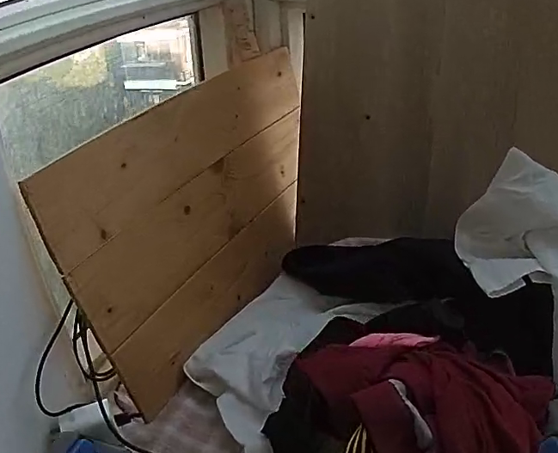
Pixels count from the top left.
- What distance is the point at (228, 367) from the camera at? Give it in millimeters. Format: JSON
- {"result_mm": 500}
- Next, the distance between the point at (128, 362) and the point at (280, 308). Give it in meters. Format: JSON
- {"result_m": 0.184}
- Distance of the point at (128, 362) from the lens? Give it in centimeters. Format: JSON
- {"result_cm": 47.0}
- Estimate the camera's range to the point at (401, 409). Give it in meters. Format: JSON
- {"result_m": 0.321}
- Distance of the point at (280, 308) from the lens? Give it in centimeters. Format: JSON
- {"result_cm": 58.0}
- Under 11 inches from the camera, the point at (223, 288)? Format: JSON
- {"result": false}
